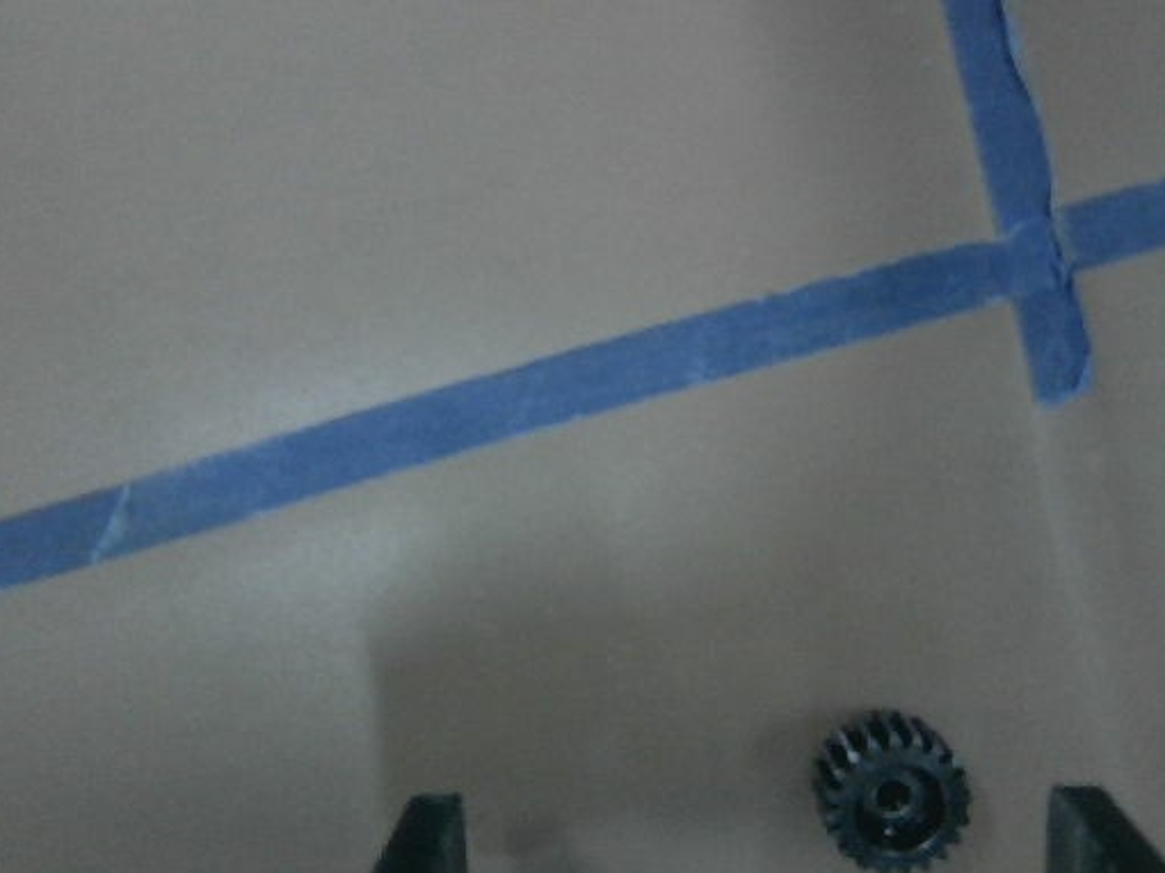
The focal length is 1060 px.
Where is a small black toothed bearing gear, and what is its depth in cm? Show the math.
Location: (894, 794)
Edges: (855, 721), (929, 868)
Span in pixels = √((929 - 855)² + (868 - 721)²) = 165 px
Real span ≈ 2.6 cm
Depth = focal length · real span / span in pixels = 1060 · 2.6 / 165 = 16.7 cm
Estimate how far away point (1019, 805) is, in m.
0.164
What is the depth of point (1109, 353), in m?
0.158
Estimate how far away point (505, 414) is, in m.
0.155
